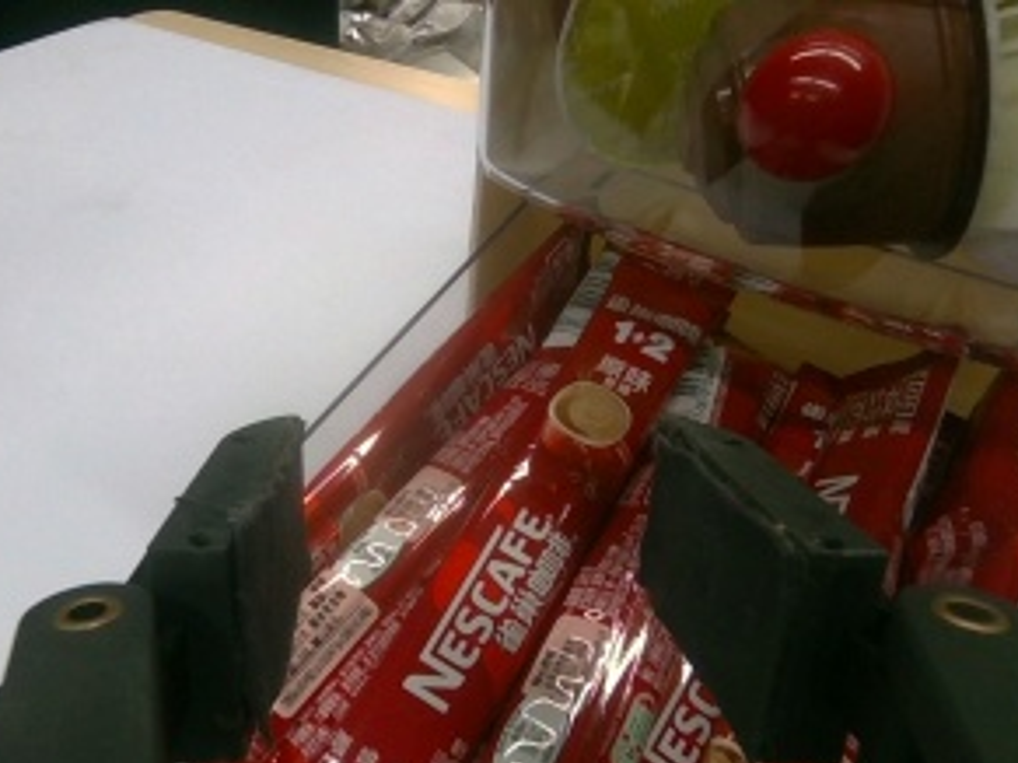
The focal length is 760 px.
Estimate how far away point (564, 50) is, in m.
0.128
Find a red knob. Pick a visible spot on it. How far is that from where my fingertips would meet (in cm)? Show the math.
Where the fingertips would meet: at (467, 478), depth ≈ 11.2 cm
Red knob: at (816, 103), depth ≈ 9.0 cm
Forward = object depth - fingertip depth = 9.0 - 11.2 = -2.2 cm
Right of the fingertips ≈ 4.0 cm
Down from the fingertips ≈ -4.6 cm
Total distance = sqrt(forward^2 + right^2 + down^2) = sqrt((-2.2)^2 + 4.0^2 + (-4.6)^2) = 6.5 cm
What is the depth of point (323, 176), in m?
0.366
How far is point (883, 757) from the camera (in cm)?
6.5
